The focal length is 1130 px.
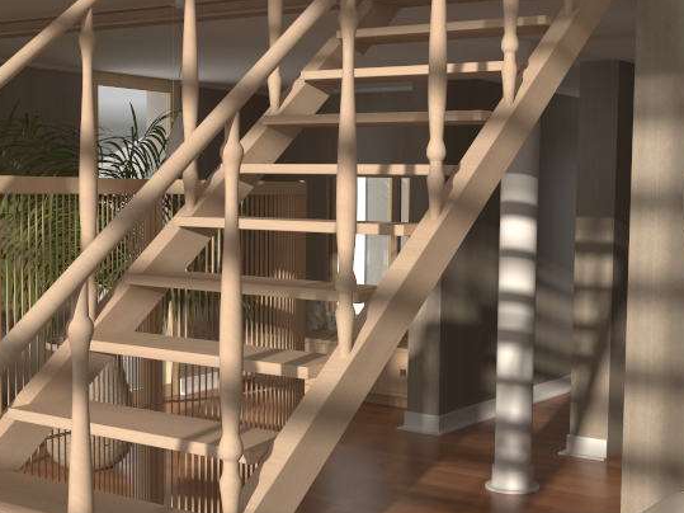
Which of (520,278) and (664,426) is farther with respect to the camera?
(520,278)

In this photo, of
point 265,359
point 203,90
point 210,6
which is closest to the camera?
point 265,359

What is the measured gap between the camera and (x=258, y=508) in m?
2.52

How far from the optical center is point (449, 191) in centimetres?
320

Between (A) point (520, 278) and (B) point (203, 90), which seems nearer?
(A) point (520, 278)

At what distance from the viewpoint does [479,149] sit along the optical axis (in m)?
3.32

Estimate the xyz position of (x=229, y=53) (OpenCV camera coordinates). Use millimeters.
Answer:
(-667, -1203, 6784)

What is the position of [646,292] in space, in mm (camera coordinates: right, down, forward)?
(1152, 136, 4190)

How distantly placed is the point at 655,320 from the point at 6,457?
2.36 m

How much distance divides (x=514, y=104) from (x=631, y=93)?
11.7 ft

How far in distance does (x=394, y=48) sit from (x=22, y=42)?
6.85ft

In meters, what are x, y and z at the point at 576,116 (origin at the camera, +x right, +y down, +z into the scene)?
(1.88, -1.13, 8.95)

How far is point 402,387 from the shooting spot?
8.19m

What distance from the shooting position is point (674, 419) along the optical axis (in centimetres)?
415

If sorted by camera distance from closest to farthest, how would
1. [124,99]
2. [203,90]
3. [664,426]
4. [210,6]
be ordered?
[664,426] → [210,6] → [124,99] → [203,90]

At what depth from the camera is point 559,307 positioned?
886 centimetres

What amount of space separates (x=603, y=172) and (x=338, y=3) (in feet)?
8.14

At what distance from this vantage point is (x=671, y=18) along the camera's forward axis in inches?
161

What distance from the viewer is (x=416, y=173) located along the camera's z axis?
3.29 m

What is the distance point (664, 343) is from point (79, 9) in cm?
238

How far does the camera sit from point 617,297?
6736mm

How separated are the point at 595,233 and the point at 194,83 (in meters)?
3.68

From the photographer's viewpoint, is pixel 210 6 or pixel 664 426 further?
pixel 210 6
